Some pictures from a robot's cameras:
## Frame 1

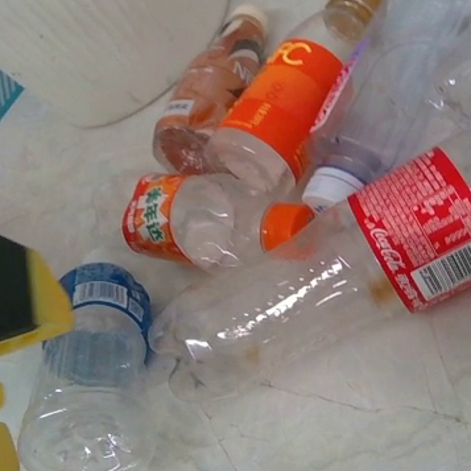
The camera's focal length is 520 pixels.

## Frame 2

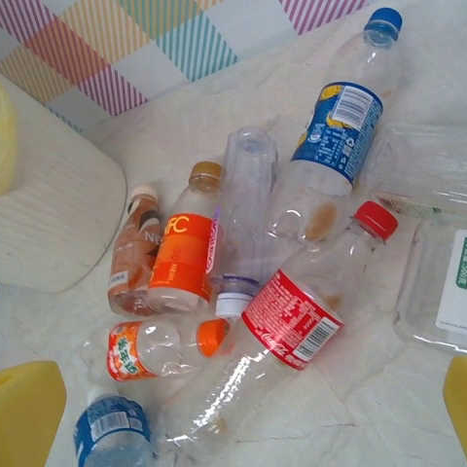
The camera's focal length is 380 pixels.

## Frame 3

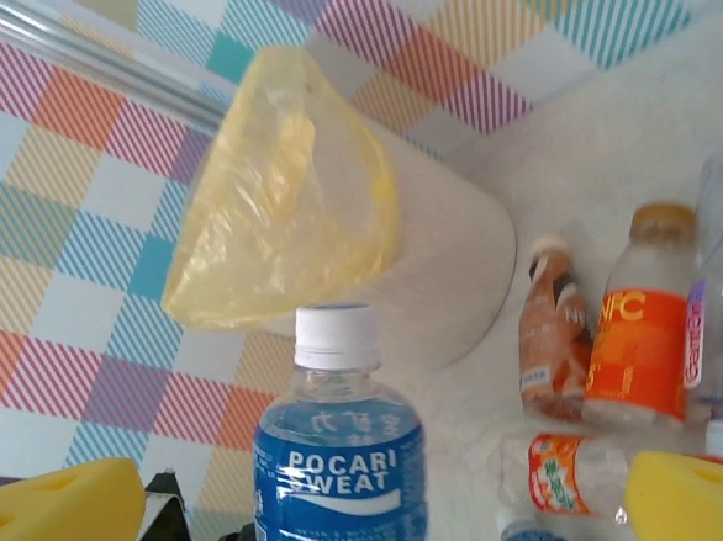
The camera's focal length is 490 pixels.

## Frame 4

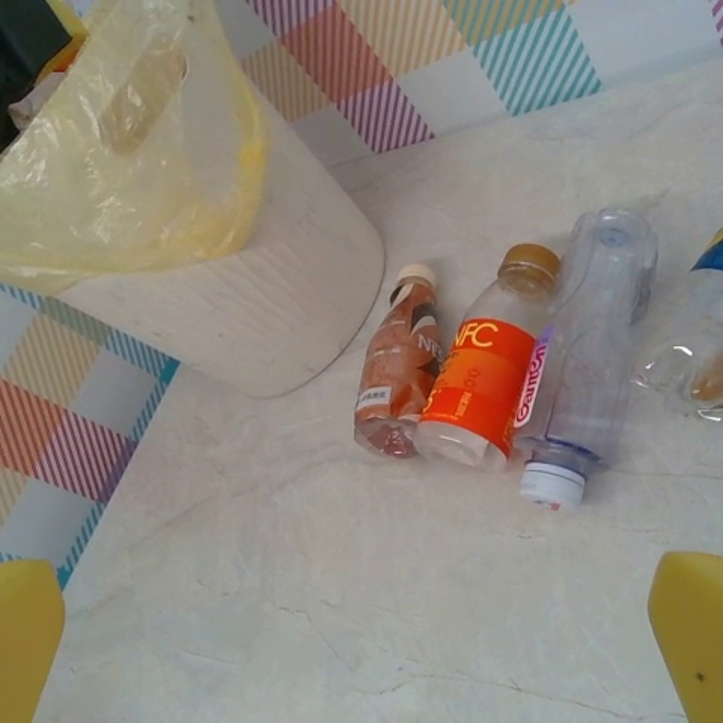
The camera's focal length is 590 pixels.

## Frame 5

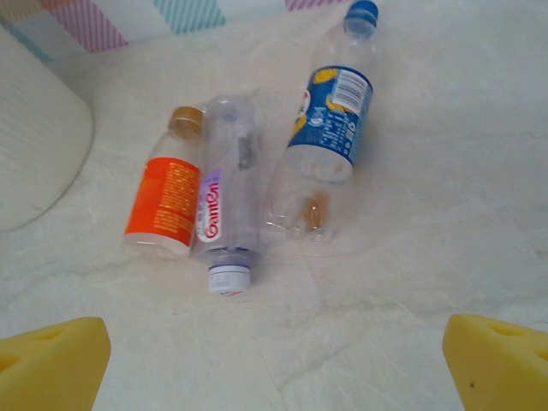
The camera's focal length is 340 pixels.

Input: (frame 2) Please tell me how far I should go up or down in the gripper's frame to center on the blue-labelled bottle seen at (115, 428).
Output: Nudge it 0.205 m down.
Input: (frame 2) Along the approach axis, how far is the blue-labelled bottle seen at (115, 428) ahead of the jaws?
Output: About 0.139 m, forward only.
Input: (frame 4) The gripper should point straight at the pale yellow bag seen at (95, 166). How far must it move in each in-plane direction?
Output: Translate 0.155 m to the left and 0.022 m up.
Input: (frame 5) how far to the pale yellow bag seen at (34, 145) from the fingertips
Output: Estimated at 0.404 m.
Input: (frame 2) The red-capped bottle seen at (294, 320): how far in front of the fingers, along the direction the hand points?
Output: I'd say 0.137 m.
